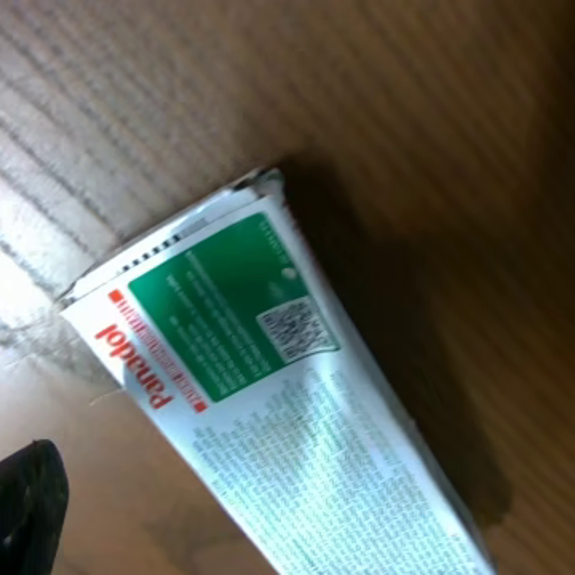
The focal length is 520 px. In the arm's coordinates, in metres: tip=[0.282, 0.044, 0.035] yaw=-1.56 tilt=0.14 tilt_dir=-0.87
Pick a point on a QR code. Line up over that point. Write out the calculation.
QR code: at (293, 321)
Where the gripper would land: (303, 402)
Gap right in the picture ≈ -0.003 m
Gap up in the picture ≈ 0.021 m
Picture right, in the arm's axes = (cos(yaw), sin(yaw)) = (cos(-1.56), sin(-1.56)) = (0.011, -1.000)
Picture up, in the arm's axes = (-sin(yaw), cos(yaw)) = (1.000, 0.011)
Move = gap right × picture right + gap up × picture up = -0.003 × (0.011, -1.000) + 0.021 × (1.000, 0.011) = (0.021, 0.003) m
Target = tip + move = (0.282, 0.044) + (0.021, 0.003) = (0.303, 0.047) m
Distance to move = √(0.021² + 0.003²) = 0.021 m
Lined up to begin with (within 0.02 m)? 0.021 ≥ 0.02, so no
